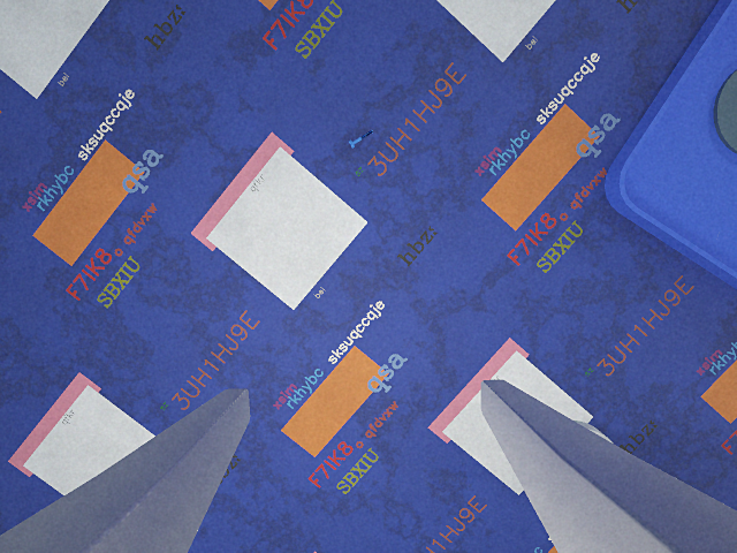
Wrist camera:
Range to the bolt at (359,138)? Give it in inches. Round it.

about 14 inches

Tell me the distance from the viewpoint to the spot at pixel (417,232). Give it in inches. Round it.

about 15 inches

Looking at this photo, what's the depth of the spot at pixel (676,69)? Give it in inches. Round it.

about 14 inches

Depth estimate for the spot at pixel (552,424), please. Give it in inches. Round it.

about 3 inches

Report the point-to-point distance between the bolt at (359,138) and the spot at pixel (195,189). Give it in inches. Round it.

about 6 inches

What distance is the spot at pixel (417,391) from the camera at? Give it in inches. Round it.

about 15 inches

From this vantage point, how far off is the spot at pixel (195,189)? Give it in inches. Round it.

about 14 inches

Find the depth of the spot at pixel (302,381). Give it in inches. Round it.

about 15 inches

